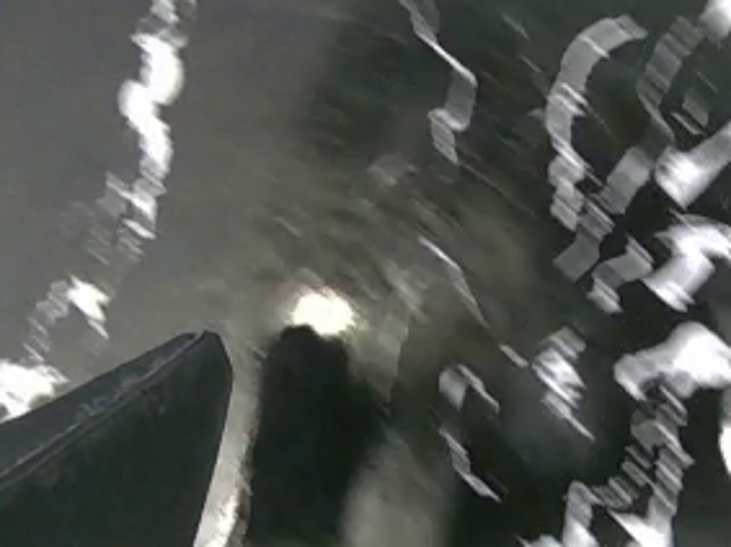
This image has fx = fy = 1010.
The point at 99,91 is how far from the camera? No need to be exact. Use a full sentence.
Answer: The distance between the lens and the point at 99,91 is 197 mm.
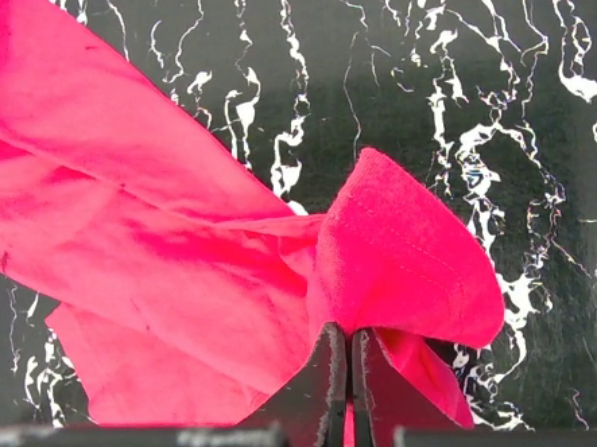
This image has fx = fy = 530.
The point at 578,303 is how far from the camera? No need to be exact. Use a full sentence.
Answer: The distance between the lens and the point at 578,303 is 331 mm.
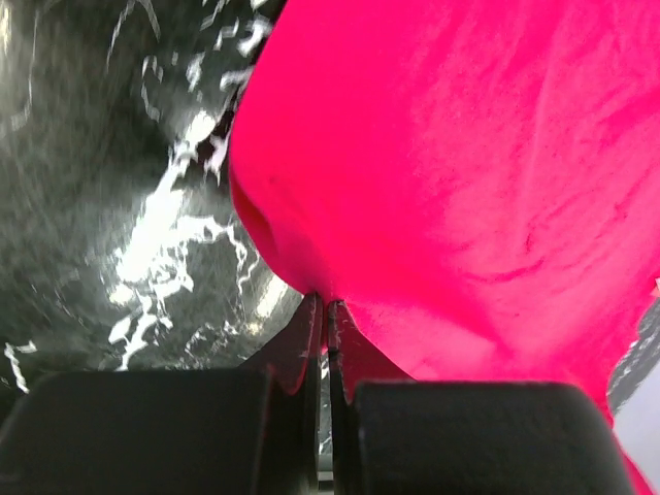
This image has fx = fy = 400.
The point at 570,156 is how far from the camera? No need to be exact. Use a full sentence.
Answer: The distance between the lens and the point at 570,156 is 330 mm.
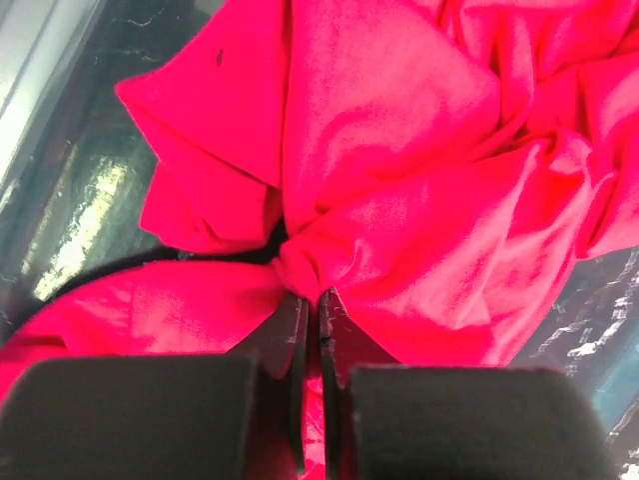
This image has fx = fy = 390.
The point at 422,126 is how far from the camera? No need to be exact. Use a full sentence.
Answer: The distance between the lens and the point at 422,126 is 147 mm.
